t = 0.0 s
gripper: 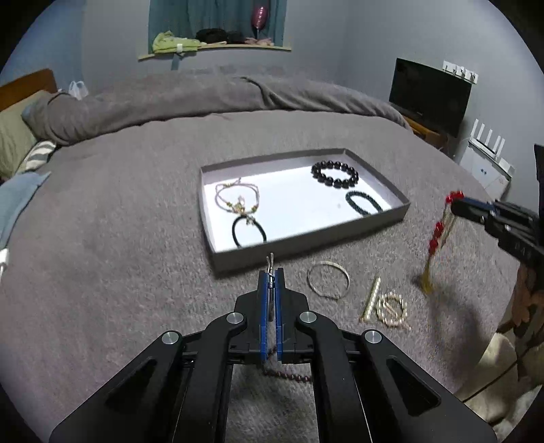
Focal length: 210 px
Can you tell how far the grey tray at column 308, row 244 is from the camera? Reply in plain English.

It's roughly 23.4 centimetres from the lens.

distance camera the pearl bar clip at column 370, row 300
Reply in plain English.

Approximately 19.1 centimetres.

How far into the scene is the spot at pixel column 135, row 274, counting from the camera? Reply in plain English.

Estimated at 20.6 centimetres.

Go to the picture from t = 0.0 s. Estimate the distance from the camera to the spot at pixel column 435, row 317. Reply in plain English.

Estimated at 17.4 centimetres.

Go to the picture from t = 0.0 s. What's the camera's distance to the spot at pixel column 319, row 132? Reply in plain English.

Approximately 55.4 centimetres.

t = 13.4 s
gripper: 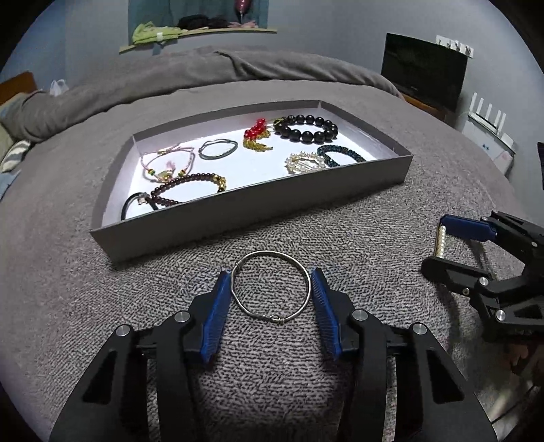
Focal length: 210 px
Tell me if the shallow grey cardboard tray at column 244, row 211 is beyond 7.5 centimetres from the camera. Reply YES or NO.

YES

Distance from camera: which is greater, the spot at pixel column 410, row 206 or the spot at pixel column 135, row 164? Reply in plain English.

It's the spot at pixel column 135, row 164.

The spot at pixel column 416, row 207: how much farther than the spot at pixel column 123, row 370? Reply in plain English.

Approximately 12.2 centimetres.

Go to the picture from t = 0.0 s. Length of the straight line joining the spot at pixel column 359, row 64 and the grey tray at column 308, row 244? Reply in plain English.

About 244.6 centimetres, straight-line.

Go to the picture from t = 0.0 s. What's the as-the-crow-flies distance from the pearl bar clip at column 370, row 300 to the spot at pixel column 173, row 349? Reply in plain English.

Best guess: 19.4 centimetres.

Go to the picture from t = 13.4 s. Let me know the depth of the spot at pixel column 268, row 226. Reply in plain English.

The spot at pixel column 268, row 226 sits about 15.1 centimetres away.

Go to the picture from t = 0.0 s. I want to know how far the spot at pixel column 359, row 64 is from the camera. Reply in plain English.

Its depth is about 164.0 centimetres.

